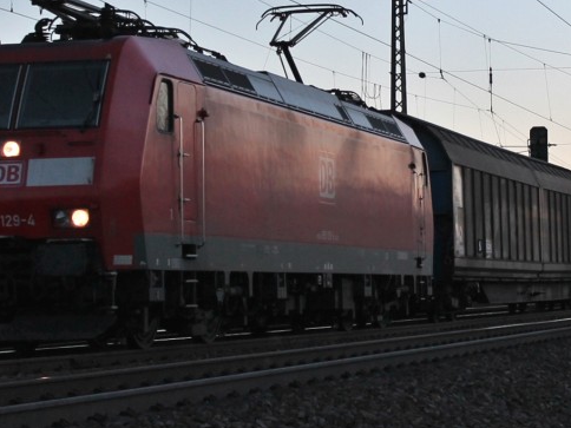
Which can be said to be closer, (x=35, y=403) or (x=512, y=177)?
(x=35, y=403)

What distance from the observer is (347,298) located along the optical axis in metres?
20.8

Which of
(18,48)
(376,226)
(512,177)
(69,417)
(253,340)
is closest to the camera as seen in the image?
(69,417)

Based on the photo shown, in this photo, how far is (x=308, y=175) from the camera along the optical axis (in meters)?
18.6

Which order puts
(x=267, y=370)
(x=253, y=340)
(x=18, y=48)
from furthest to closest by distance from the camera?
1. (x=253, y=340)
2. (x=18, y=48)
3. (x=267, y=370)

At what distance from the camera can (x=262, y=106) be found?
17370mm

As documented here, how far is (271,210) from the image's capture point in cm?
1739

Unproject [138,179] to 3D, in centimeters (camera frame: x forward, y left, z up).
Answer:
(1393, 154, 37)

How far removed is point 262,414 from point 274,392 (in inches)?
41.0

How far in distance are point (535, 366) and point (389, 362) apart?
2.65 meters

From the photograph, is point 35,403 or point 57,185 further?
point 57,185

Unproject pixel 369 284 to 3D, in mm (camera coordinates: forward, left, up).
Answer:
(21876, -1425, -1194)

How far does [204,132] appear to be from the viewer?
1556cm

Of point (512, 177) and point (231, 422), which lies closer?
point (231, 422)

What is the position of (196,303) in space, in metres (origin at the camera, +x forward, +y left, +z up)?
(15.82, 1.05, -1.07)

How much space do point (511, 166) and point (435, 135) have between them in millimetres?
4843

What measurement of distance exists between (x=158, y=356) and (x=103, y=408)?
4584 mm

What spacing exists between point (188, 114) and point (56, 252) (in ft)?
8.24

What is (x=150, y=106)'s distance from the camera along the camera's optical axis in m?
14.3

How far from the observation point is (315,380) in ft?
40.7

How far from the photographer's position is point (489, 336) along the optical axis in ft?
63.5

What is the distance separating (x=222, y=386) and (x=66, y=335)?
11.1ft

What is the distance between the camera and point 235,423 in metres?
9.64
